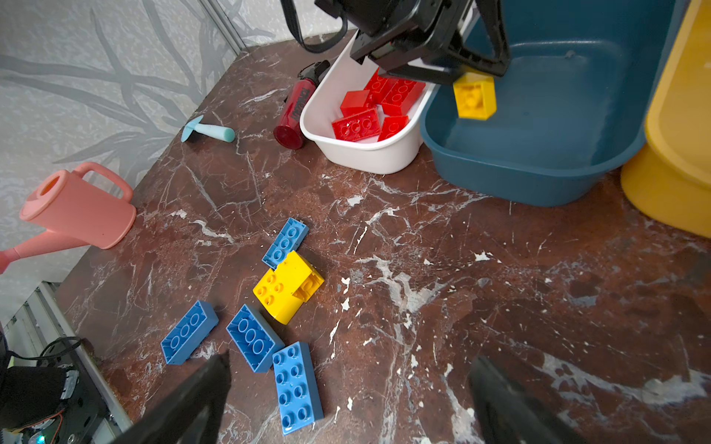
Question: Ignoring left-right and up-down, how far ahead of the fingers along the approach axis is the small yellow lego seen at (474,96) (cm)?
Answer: ~20.3 cm.

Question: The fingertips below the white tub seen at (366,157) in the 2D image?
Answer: Yes.

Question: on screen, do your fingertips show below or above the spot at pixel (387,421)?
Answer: Above.

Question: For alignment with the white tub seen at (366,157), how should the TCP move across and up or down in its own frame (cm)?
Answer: Right: 2.6 cm; up: 2.1 cm.

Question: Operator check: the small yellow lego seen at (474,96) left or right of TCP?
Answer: Right.

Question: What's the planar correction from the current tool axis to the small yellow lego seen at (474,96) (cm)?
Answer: Right: 12.7 cm; up: 8.1 cm.

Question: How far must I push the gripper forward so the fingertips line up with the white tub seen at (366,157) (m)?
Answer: ~0.229 m.

